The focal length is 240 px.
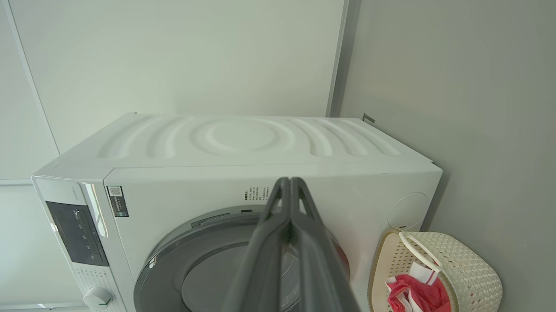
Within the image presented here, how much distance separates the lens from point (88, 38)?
2.066ft

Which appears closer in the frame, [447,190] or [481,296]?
[481,296]

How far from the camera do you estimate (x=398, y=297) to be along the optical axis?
42.3 centimetres

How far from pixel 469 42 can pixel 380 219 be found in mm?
337

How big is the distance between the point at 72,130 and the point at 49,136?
0.08 metres

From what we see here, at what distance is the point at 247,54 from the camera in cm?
71.8

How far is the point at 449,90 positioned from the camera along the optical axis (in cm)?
42.2

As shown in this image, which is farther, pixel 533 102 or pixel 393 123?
pixel 393 123

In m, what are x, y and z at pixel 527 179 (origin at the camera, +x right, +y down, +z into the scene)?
(0.336, 0.032, 0.305)

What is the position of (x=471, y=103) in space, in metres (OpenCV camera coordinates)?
(0.316, -0.087, 0.381)

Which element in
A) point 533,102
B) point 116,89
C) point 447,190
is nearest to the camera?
point 533,102

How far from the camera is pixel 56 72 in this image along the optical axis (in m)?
0.64

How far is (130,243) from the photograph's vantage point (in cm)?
36.5

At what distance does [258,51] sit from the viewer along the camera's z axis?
72.4 centimetres

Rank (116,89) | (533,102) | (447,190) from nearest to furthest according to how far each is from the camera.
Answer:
(533,102) → (447,190) → (116,89)

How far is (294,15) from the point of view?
72.1 cm

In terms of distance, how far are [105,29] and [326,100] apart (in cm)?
68.2

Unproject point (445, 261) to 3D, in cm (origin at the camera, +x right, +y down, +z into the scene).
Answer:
(25.1, 15.9, 34.6)

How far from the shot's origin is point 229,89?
76.2cm

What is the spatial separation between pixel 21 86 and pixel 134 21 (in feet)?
1.23

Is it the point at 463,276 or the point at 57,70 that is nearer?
the point at 463,276

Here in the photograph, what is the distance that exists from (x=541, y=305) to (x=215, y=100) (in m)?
0.82
